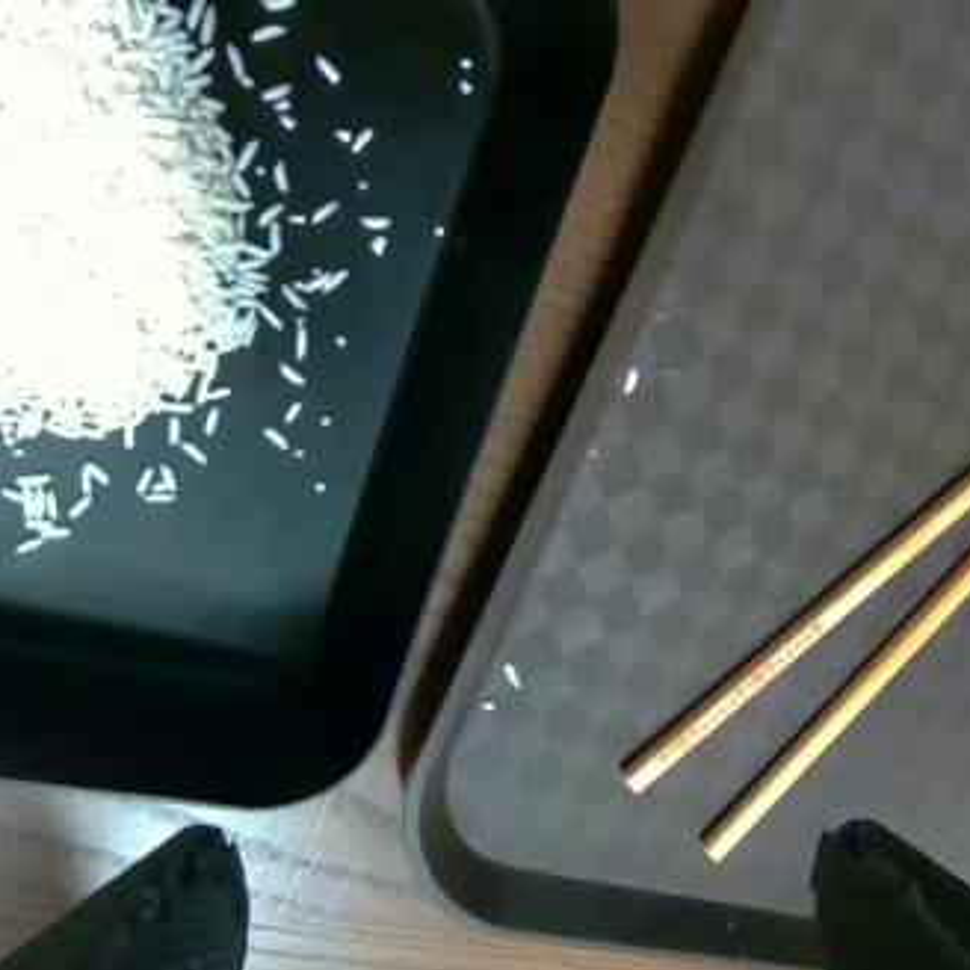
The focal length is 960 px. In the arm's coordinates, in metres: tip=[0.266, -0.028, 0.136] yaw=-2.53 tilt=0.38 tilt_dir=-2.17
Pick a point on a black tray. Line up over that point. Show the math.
Black tray: pixel (175, 669)
Where the gripper would land: (302, 488)
Gap right in the picture ≈ -0.033 m
Gap up in the picture ≈ -0.043 m
Picture right, in the arm's axes = (cos(yaw), sin(yaw)) = (cos(-2.53), sin(-2.53)) = (-0.819, -0.574)
Picture up, in the arm's axes = (-sin(yaw), cos(yaw)) = (0.574, -0.819)
Move = gap right × picture right + gap up × picture up = -0.033 × (-0.819, -0.574) + (-0.043) × (0.574, -0.819) = (0.002, 0.054) m
New position = tip + move = (0.266, -0.028) + (0.002, 0.054) = (0.268, 0.026) m
Distance to move = √(0.002² + 0.054²) = 0.054 m
Lined up before the move (within 0.02 m)? 0.054 ≥ 0.02, so no
